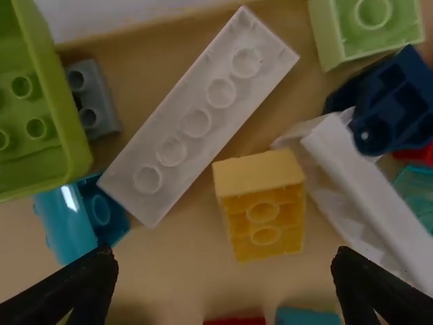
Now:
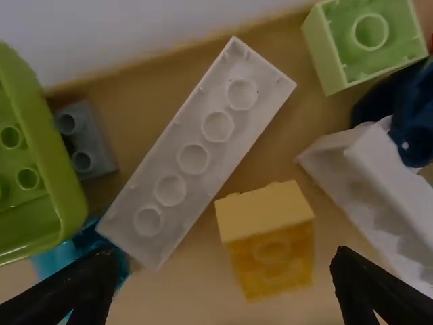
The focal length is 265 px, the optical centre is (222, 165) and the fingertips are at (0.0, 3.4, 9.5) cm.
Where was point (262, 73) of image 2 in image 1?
[266, 44]
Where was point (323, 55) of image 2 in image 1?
[325, 30]
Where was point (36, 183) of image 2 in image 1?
[44, 133]
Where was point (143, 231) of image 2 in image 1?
[142, 189]
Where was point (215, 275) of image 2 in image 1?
[208, 237]
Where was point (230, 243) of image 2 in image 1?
[225, 199]
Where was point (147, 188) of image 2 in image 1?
[149, 148]
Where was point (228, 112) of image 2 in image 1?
[231, 80]
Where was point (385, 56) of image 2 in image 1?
[384, 36]
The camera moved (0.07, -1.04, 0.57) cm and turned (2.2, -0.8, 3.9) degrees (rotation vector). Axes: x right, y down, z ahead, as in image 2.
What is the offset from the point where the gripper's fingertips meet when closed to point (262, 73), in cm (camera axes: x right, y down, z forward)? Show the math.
Same point in image 1: (266, 44)
Lens distortion: small
Corrected for the turn = (266, 44) rotated by (-2.2, 0.8, -3.9) degrees = (261, 53)
Shift in y = 53 - 73 = -20 px
Pixels from centre = 53 - 165 = -112 px
Depth = (focal length × move down - pixels from centre × move ahead) / shift = (265 × (-1.04) - (-112) × 0.57) / (-20) = (-275.6 - (-63.84)) / (-20) = -211.76 / (-20) = 10.6 cm
Right of the camera = (x - centre x) × depth / focal length = (262 - 222) × 10.6 / 265 = 1.6 cm
Down from the camera = (y - centre y) × depth / focal length = (73 - 165) × 10.6 / 265 = -3.7 cm
Offset = (right, down, depth) - fingertips = (1.6, -3.7, 10.6) - (0.0, 3.4, 9.5) = (1.6, -7.1, 1.1) cm
Is that point where the fingertips would close? no
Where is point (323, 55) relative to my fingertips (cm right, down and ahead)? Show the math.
Same point in image 1: (325, 30)
Lens distortion: small
Corrected for the turn = (325, 30) rotated by (-2.2, 0.8, -3.9) degrees = (318, 35)
Shift in y = 35 - 55 = -20 px
Pixels from centre = 35 - 165 = -130 px
Depth = (focal length × move down - pixels from centre × move ahead) / shift = (265 × (-1.04) - (-130) × 0.57) / (-20) = (-275.6 - (-74.1)) / (-20) = -201.5 / (-20) = 10.1 cm
Right of the camera = (x - centre x) × depth / focal length = (323 - 222) × 10.1 / 265 = 3.8 cm
Down from the camera = (y - centre y) × depth / focal length = (55 - 165) × 10.1 / 265 = -4.2 cm
Offset = (right, down, depth) - fingertips = (3.8, -4.2, 10.1) - (0.0, 3.4, 9.5) = (3.8, -7.6, 0.6) cm
Is that point where the fingertips would close? no
